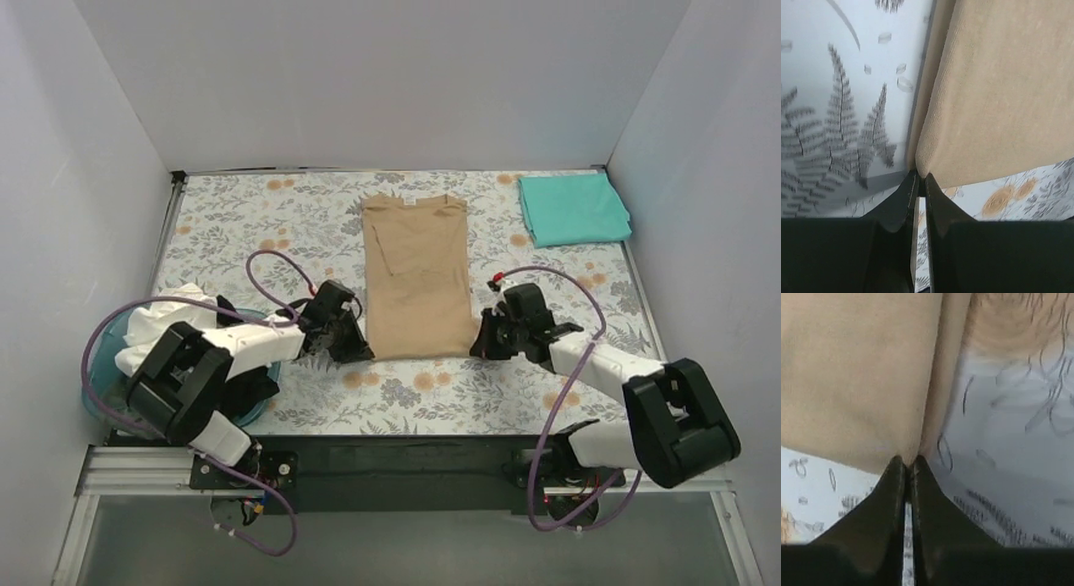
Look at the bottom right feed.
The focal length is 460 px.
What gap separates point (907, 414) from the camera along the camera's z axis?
14.1cm

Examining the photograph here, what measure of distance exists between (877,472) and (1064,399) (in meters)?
0.065

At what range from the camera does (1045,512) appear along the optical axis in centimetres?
14.4

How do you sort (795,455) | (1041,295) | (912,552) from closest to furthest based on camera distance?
(912,552)
(1041,295)
(795,455)

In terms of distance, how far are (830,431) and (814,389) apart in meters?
0.015

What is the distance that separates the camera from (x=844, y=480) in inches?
6.71

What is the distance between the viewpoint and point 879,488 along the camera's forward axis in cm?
11.4

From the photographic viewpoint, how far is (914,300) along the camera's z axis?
0.419ft

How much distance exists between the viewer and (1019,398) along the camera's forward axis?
0.135 metres

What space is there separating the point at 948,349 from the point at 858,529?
0.067m

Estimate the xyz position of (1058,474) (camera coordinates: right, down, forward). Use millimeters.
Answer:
(39, 10, 139)

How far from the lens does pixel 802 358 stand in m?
0.148

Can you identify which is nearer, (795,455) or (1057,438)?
(1057,438)

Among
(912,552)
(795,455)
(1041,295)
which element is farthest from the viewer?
(795,455)

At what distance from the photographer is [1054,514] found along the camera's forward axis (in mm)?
143

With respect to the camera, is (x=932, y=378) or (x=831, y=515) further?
(x=831, y=515)

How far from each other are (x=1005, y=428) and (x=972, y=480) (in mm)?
21

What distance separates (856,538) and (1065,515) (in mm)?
81

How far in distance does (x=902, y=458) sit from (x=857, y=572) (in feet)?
0.347

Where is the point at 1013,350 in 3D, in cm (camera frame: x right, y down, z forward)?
(2.5, -2.6, 13.1)

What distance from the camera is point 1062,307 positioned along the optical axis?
122 mm

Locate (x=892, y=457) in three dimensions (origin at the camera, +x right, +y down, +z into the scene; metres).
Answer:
(-0.011, 0.006, 0.150)
